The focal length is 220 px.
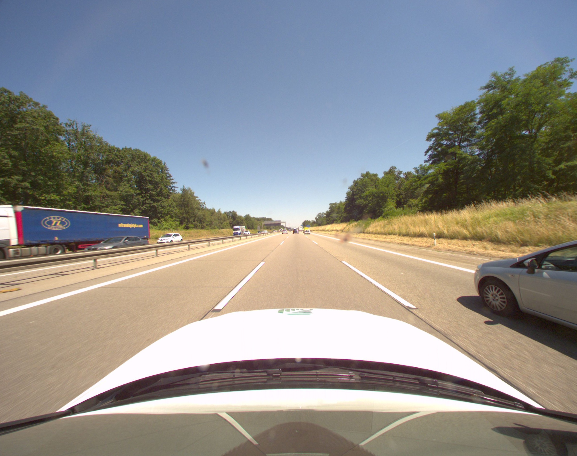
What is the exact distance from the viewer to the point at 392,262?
933 cm

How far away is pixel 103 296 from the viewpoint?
4.96 m

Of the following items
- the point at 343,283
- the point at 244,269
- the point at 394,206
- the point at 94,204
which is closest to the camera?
the point at 343,283

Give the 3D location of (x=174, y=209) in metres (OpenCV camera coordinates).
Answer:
(-38.57, -5.42, 70.53)

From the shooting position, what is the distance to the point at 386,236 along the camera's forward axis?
89.4 feet

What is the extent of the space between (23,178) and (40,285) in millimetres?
47105

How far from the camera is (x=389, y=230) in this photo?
2784 cm

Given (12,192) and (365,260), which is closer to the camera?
(365,260)

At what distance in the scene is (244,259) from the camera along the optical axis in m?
11.2

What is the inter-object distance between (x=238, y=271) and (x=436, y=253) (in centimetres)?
1179

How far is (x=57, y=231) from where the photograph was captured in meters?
18.0

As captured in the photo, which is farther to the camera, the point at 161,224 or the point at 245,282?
the point at 161,224

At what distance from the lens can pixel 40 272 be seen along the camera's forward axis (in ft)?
27.8

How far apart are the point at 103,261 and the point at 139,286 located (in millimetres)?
8759

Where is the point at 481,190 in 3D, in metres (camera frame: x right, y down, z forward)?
(21.35, -4.03, 24.36)

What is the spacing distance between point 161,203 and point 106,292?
220ft

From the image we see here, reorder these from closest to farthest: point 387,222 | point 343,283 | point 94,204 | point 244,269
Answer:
1. point 343,283
2. point 244,269
3. point 387,222
4. point 94,204

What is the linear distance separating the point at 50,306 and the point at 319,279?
6132 mm

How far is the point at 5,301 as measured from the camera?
4726mm

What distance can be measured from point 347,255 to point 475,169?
80.8 ft

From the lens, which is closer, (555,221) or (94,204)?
(555,221)

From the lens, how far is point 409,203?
196 feet

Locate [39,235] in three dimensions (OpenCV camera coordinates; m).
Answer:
(-19.56, 0.70, 16.72)
